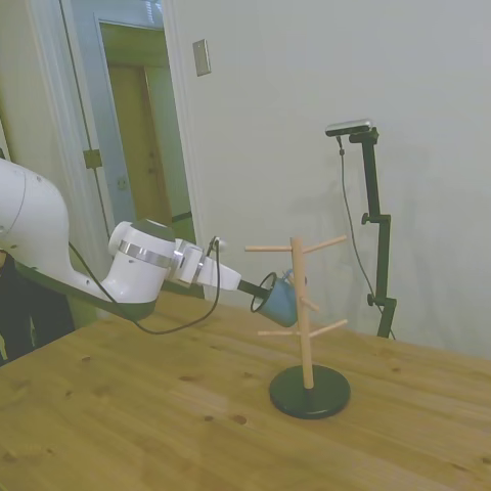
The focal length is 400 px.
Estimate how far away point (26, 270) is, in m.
0.556
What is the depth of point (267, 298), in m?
0.817
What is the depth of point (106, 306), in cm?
65.5
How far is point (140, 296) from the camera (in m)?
0.681
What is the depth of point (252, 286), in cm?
80.8
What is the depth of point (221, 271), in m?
0.722
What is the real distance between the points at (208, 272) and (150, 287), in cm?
10.6
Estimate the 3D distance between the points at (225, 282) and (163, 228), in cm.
14.7
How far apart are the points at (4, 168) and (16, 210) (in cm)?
5.3
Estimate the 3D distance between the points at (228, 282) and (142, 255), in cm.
16.1
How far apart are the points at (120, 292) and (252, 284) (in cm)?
27.0
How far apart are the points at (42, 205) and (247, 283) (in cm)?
42.4
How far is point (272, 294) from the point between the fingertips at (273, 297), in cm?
1.1
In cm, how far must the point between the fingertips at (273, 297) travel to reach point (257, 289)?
4.2
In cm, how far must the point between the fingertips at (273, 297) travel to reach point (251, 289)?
5.5
